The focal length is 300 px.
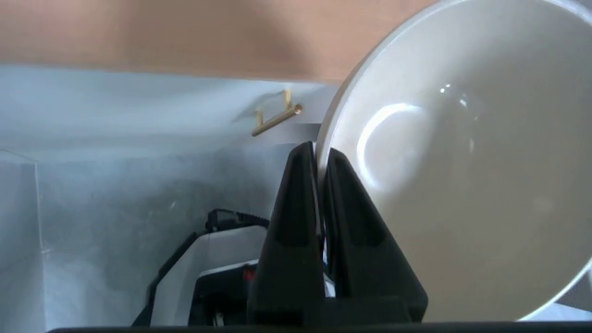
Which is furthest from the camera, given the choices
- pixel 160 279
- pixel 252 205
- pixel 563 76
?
pixel 252 205

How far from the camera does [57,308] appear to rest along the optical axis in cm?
76.2

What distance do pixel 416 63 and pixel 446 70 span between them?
0.022 meters

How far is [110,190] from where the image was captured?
799mm

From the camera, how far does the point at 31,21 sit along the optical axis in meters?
0.197

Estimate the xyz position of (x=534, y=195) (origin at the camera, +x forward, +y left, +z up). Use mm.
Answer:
(163, -130, -13)

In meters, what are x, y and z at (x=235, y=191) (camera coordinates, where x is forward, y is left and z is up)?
(0.980, 0.197, -0.068)

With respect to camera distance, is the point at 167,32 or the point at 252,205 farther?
the point at 252,205

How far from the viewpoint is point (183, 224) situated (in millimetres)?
899

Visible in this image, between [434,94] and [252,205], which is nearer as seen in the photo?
[434,94]

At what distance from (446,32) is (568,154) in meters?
0.092

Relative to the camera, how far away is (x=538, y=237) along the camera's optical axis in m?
0.160

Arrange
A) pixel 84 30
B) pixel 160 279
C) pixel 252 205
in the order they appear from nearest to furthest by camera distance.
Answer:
pixel 84 30 < pixel 160 279 < pixel 252 205

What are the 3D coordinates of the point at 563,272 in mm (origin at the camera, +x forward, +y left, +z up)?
(148, -132, -50)

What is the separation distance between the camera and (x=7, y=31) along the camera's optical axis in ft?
0.627

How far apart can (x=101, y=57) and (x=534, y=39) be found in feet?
0.857

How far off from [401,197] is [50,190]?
0.872 meters

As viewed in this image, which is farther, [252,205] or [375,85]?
[252,205]

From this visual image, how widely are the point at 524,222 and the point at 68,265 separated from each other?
0.957 m

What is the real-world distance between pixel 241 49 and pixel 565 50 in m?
0.222

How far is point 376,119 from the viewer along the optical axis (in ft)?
0.536

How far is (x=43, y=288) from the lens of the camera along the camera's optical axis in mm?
743

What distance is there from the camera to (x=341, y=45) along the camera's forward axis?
0.322m
